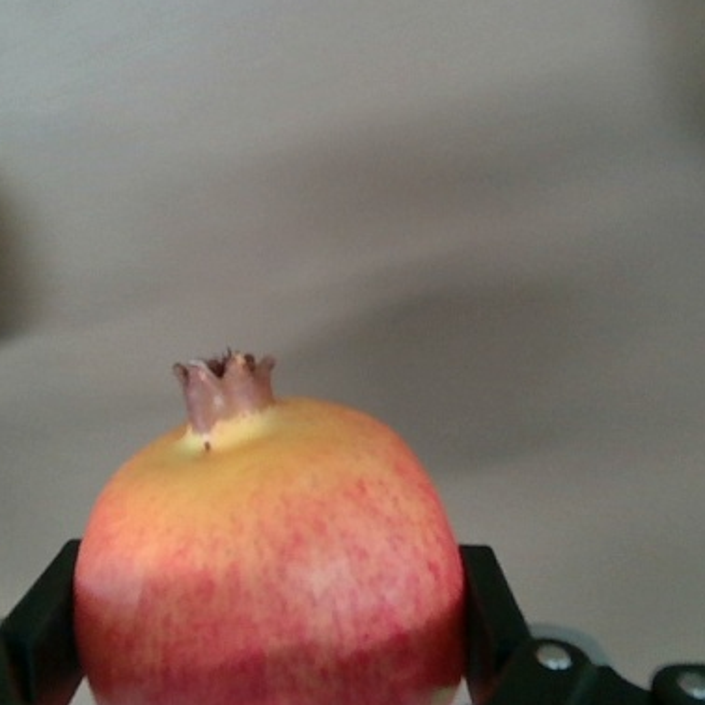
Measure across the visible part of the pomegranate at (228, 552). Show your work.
True span ≈ 6.7 cm
Endpoints: (81, 552), (457, 552)
Span in pixels = 457 - 81 = 376 px
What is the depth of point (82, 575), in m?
0.127
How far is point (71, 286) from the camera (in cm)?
26.0
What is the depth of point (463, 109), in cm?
25.1
